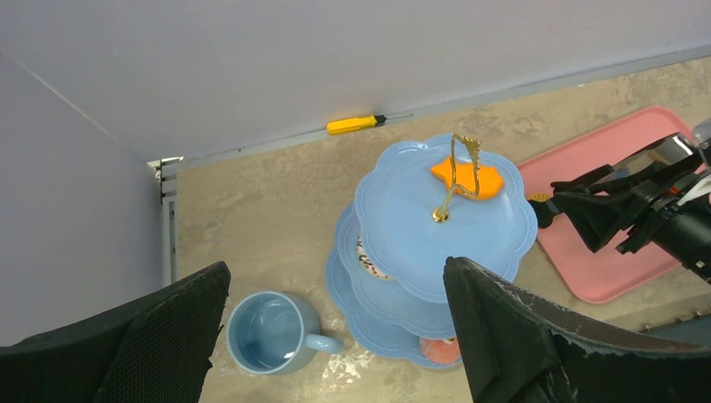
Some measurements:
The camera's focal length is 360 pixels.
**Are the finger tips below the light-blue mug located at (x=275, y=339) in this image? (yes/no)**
no

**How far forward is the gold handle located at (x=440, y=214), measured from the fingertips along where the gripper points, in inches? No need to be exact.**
5 in

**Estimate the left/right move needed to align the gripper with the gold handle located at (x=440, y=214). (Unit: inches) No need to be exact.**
right by 3 in

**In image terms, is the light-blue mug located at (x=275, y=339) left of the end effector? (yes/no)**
yes

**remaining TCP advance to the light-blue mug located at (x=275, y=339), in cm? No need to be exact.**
11 cm

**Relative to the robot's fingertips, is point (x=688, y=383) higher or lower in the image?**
lower

